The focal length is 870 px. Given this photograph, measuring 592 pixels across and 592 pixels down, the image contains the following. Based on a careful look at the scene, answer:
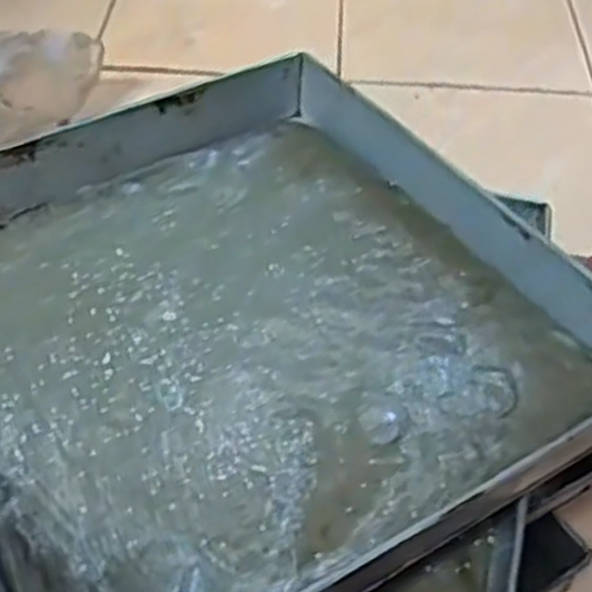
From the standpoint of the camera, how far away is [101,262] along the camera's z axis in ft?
2.10

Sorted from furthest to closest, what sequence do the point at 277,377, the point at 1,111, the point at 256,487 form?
the point at 1,111 > the point at 277,377 > the point at 256,487

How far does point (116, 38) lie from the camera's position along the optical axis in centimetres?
153.8

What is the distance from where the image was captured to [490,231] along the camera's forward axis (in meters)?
0.63

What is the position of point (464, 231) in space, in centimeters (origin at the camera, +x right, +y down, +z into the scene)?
(12.3, -4.6, 65.4)

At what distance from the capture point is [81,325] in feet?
1.95

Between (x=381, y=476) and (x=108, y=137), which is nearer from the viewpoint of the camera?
(x=381, y=476)

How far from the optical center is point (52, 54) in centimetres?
119.9

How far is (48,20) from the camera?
1573 millimetres

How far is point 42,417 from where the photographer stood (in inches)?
21.03

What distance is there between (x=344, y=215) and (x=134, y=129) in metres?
0.18

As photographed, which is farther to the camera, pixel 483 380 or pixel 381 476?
pixel 483 380

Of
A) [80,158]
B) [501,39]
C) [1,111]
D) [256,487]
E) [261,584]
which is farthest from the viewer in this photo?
[501,39]

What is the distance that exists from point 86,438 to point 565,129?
990 mm

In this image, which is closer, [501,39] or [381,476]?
[381,476]

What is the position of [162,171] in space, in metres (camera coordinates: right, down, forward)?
(-0.112, -0.103, 0.729)

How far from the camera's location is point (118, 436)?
529 millimetres

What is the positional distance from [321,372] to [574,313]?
6.79 inches

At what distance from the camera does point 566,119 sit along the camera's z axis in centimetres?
130.1

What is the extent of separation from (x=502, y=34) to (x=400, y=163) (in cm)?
105.4

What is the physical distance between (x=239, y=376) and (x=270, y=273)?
10.3 cm

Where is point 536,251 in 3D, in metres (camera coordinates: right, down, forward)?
(0.161, -0.029, 0.601)

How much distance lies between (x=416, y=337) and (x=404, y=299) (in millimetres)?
35
